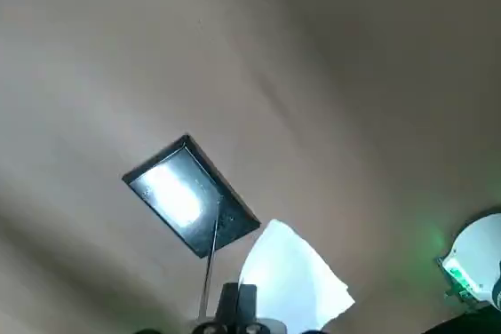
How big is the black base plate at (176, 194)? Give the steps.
Physical span ≈ 20.3 cm
Edges: (155, 155), (226, 245)
Apparent span = √((226 − 155)² + (245 − 155)²) = 115 px
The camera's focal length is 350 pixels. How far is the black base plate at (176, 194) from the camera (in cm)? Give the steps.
Depth = focal length × physical span / apparent span = 350 × 20.3 / 115 = 61.8 cm
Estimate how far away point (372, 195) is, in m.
0.601
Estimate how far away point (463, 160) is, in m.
0.574
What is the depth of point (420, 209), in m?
0.620
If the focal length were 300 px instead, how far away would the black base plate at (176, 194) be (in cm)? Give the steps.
Depth = focal length × physical span / apparent span = 300 × 20.3 / 115 = 53.0 cm
